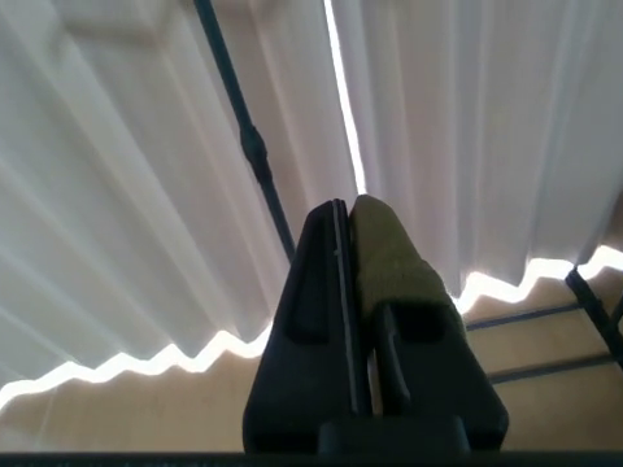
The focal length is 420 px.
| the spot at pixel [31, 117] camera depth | 74 centimeters |
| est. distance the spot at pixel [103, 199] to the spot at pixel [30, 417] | 92 centimeters |
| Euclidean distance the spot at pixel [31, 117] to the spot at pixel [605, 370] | 138 centimeters |
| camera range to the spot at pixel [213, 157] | 85 centimeters |
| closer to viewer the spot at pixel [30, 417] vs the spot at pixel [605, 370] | the spot at pixel [605, 370] |
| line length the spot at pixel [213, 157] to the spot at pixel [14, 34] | 36 centimeters |
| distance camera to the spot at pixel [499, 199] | 100 centimeters |
